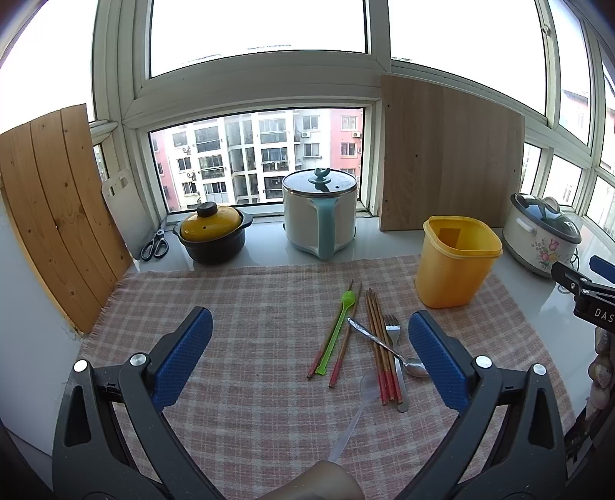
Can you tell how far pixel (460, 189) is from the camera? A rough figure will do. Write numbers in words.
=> fifty-seven centimetres
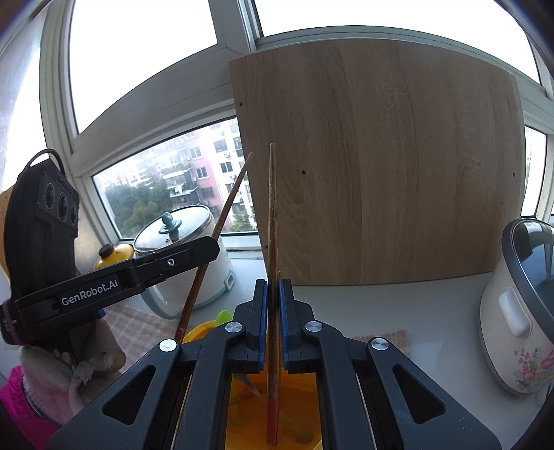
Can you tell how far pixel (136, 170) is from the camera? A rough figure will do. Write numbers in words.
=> fifty-one centimetres
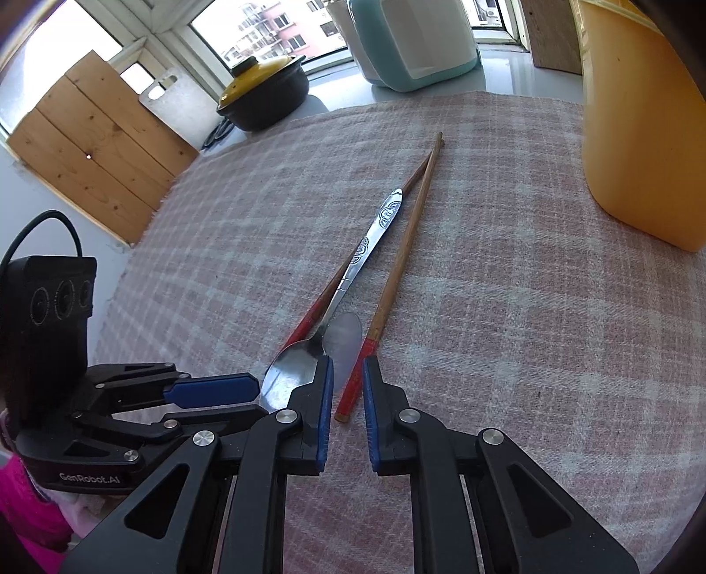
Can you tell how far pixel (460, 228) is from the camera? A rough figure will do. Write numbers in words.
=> fifteen centimetres
